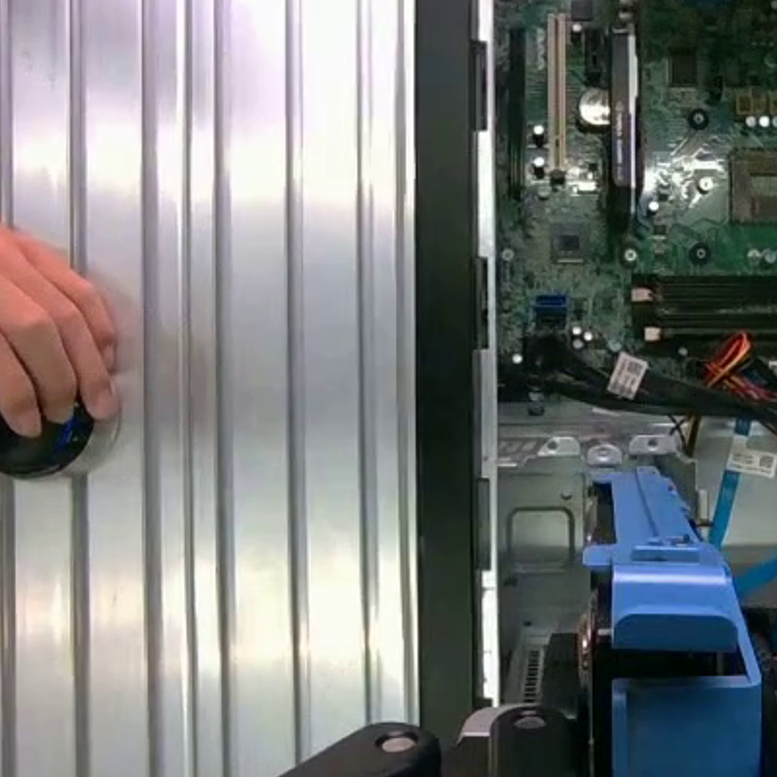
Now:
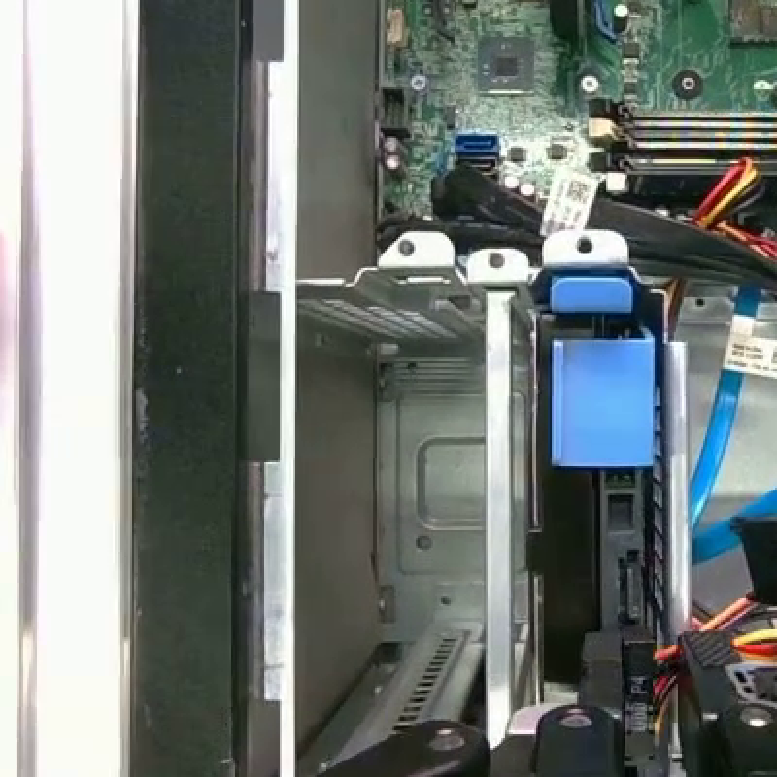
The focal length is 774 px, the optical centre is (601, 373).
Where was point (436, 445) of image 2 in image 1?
[521, 512]
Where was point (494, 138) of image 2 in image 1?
[563, 297]
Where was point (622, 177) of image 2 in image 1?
[657, 331]
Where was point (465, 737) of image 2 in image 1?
on the gripper
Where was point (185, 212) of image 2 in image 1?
[443, 441]
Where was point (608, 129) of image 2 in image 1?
[647, 295]
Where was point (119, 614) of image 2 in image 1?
[291, 634]
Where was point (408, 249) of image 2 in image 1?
[552, 445]
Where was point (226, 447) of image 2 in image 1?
[467, 567]
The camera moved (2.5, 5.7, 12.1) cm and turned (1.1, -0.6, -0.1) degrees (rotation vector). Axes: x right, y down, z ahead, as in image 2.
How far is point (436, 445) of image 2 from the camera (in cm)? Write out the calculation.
Same point in image 1: (521, 512)
Lens distortion: small
Without the rotation = (521, 512) rotated by (-1.1, 0.6, 0.1) degrees = (529, 527)
Shift in x = 529 - 436 = 93 px
Pixels from centre = 529 - 601 = -72 px
Depth = (focal length * move right - pixels from centre * move ahead) / shift = (774 * 2.5 - (-72) * 12.1) / 93 = (1935 - (-871.2)) / 93 = 2806.2 / 93 = 30.2 cm
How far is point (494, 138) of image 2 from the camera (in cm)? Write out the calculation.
Same point in image 1: (563, 297)
Lens distortion: small
Without the rotation = (563, 297) rotated by (-1.1, 0.6, 0.1) degrees = (571, 312)
Shift in y = 312 - 138 = 174 px
Pixels from centre = 312 - 373 = -61 px
Depth = (focal length * move down - pixels from centre * move ahead) / shift = (774 * 5.7 - (-61) * 12.1) / 174 = (4411.8 - (-738.1)) / 174 = 5149.9 / 174 = 29.6 cm
